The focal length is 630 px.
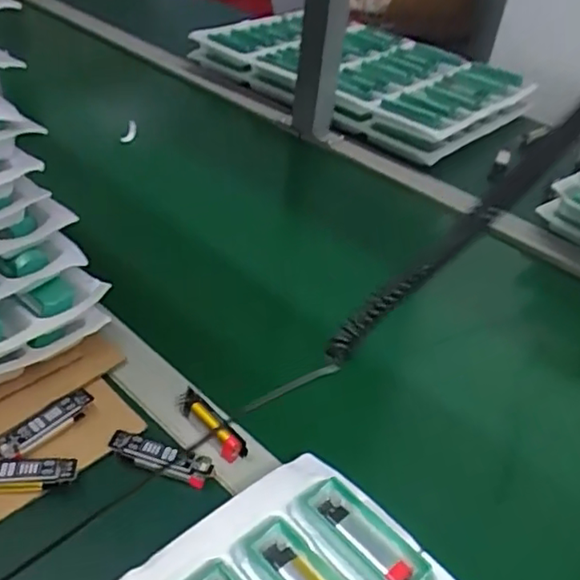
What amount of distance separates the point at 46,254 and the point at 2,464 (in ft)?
0.49

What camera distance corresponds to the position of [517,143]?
85.4 centimetres

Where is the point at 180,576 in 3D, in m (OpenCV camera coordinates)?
(-0.061, 0.159, 0.344)

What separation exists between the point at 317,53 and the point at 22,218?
18.70 inches

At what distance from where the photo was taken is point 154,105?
1046 millimetres

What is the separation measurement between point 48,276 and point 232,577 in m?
0.24

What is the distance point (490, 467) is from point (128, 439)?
0.65 meters

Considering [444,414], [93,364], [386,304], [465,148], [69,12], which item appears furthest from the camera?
[69,12]

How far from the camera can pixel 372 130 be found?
0.83m

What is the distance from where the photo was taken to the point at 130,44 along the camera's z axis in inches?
39.50

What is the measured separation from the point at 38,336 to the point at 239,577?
0.711ft

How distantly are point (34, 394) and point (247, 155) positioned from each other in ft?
1.84

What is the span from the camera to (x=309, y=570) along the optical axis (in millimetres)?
354

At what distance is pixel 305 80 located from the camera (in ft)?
2.64

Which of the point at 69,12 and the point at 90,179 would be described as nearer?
the point at 90,179

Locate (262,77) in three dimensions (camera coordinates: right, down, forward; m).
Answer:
(-0.041, -0.313, 0.925)

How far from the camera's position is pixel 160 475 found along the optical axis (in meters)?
0.41

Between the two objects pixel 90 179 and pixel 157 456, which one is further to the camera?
pixel 90 179

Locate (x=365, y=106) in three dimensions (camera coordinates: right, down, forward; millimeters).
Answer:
(100, -243, 832)

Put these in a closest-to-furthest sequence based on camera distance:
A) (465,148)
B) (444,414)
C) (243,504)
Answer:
(243,504) < (465,148) < (444,414)

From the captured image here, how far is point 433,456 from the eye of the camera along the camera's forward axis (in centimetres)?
92.2

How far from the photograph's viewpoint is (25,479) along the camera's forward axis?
0.39 metres

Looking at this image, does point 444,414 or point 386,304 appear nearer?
point 386,304
